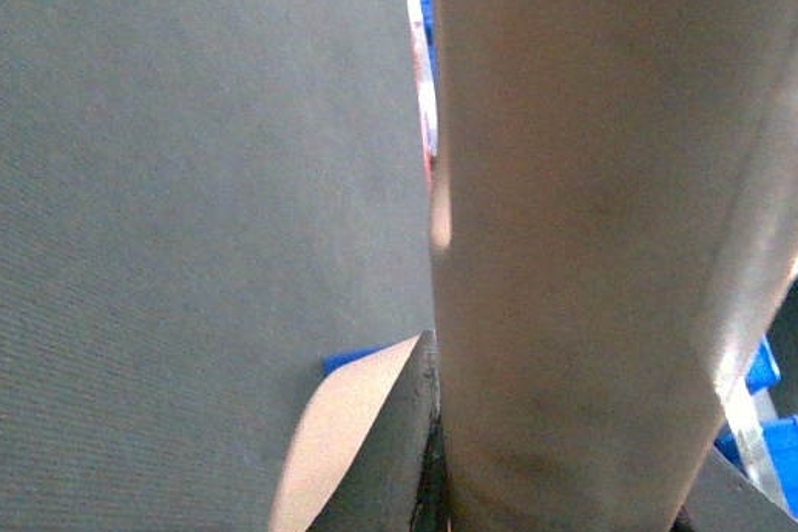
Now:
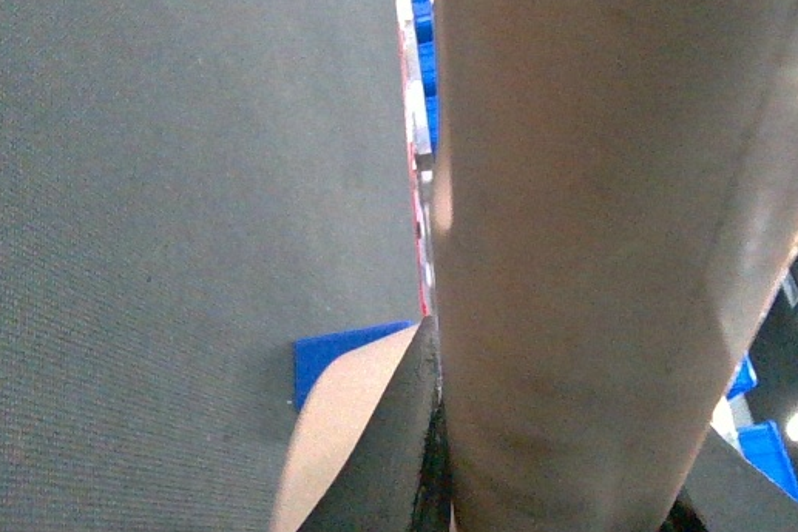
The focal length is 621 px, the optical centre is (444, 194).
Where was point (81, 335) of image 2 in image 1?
[123, 366]
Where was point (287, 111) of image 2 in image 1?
[308, 129]
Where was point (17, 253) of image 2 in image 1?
[62, 291]
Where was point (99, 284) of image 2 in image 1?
[138, 315]
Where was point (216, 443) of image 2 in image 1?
[253, 463]
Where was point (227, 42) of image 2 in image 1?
[248, 66]
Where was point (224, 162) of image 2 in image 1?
[250, 186]
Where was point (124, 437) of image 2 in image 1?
[167, 463]
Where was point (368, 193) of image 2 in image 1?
[387, 204]
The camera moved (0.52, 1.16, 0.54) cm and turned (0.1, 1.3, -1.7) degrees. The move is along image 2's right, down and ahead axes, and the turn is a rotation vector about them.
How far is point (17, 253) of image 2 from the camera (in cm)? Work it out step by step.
Match in image 1: (62, 291)
Lens distortion: small
With the camera's turn undone = (62, 291) rotated by (-0.1, -1.3, 1.7) degrees = (39, 282)
Disparity in y = 282 - 253 = 29 px
Pixels from centre = 282 - 194 = 88 px
Depth = (focal length * move down - pixels from centre * move ahead) / disparity = (621 * 1.16 - 88 * 0.54) / 29 = (720.36 - 47.52) / 29 = 672.84 / 29 = 23.2 cm
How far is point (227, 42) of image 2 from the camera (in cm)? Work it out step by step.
Match in image 1: (248, 66)
Lens distortion: small
With the camera's turn undone = (248, 66) rotated by (-0.1, -1.3, 1.7) degrees = (236, 60)
Disparity in y = 60 - 42 = 18 px
Pixels from centre = 60 - 194 = -134 px
Depth = (focal length * move down - pixels from centre * move ahead) / disparity = (621 * 1.16 - (-134) * 0.54) / 18 = (720.36 - (-72.36)) / 18 = 792.72 / 18 = 44.0 cm
